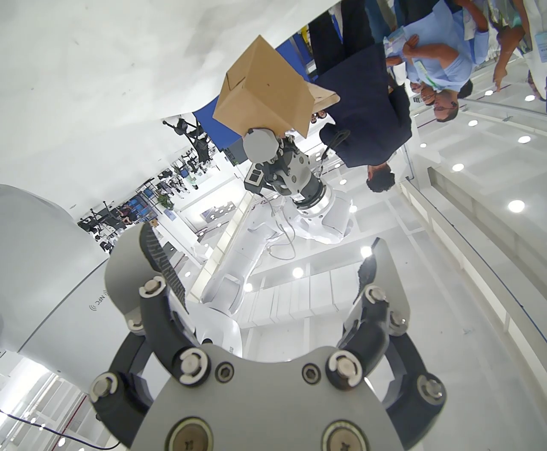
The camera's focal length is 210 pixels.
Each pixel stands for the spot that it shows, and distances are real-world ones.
How far is it from the point at [214, 81] over to the point at [256, 159]? Round it.
=> They're about 26 cm apart.
The point at [268, 69] and the point at [328, 296]: which is further from the camera?
=> The point at [328, 296] is farther.
what is distance of the point at [442, 317] to the camera
Round it.
=> Estimated at 409 cm.
